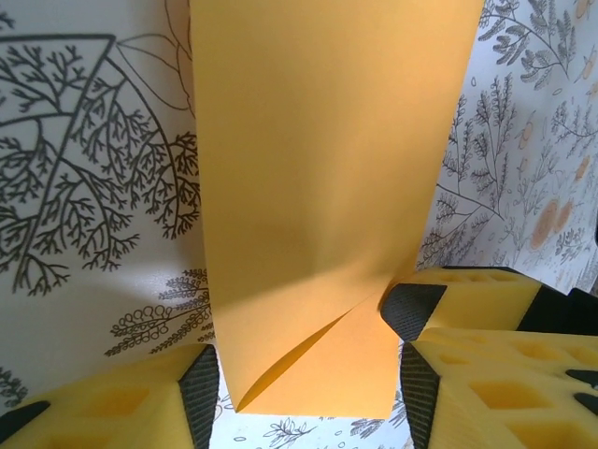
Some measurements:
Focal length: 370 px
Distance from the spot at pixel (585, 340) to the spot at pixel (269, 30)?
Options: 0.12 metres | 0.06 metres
0.12 metres
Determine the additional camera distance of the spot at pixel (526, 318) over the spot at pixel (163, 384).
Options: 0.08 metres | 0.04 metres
0.08 metres
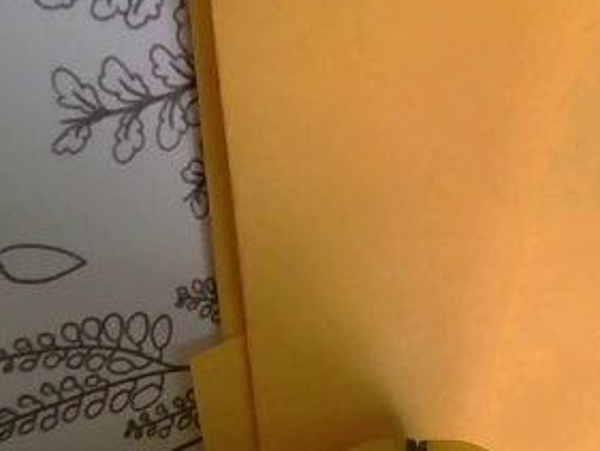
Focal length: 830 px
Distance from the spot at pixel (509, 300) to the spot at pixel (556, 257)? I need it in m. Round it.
0.01 metres
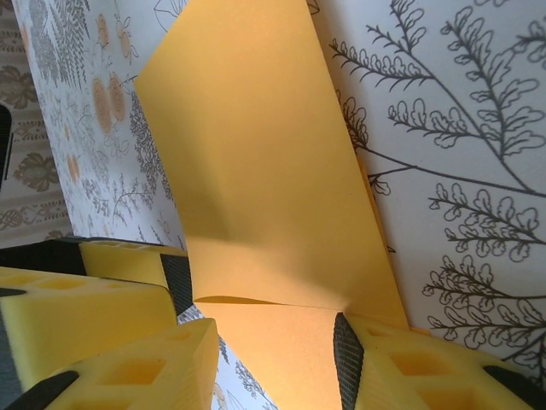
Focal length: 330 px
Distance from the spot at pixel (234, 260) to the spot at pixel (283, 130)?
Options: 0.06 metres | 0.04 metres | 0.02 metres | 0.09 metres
0.06 metres
